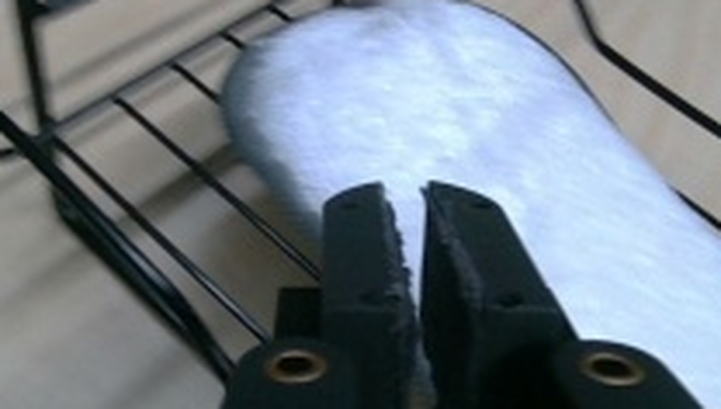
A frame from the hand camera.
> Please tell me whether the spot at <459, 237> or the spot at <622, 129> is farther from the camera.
The spot at <622, 129>.
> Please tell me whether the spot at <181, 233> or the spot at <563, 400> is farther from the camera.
The spot at <181, 233>.
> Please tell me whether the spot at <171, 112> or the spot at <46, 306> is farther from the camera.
The spot at <171, 112>.
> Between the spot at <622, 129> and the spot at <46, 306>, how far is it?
189mm.
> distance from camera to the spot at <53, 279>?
178mm.
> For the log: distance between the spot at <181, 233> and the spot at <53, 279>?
33mm.
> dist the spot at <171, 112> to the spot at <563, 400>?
171mm.
